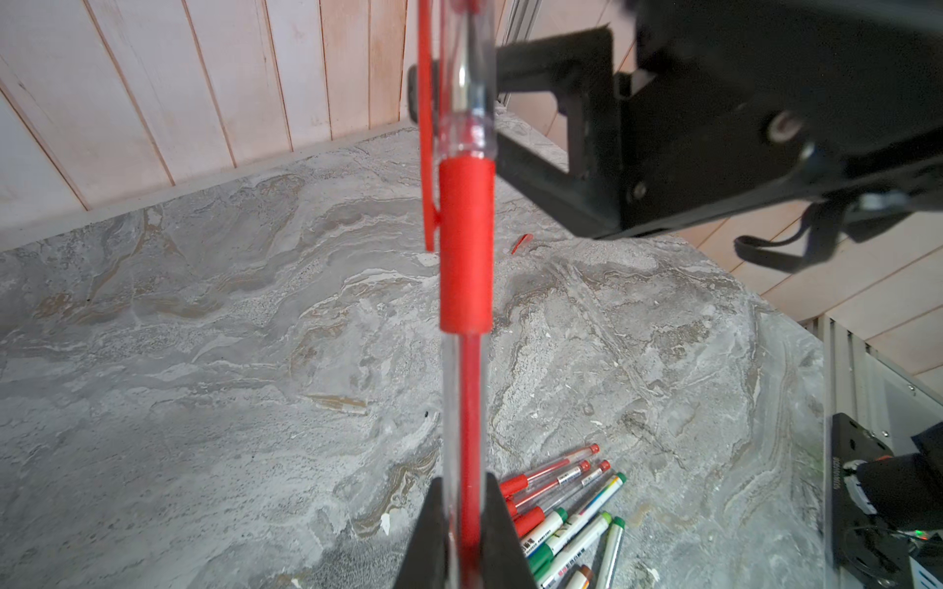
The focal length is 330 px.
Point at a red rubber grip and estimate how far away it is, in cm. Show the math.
Location: (476, 180)
Edges: (440, 245), (493, 245)
Span in pixels = 493 − 440 = 53 px
True span ≈ 1.1 cm
Distance = focal length × true span ÷ span in pixels = 330 × 1.1 ÷ 53 = 6.8 cm
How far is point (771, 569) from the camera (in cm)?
29.7
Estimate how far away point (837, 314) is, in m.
0.54
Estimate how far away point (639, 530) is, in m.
0.28
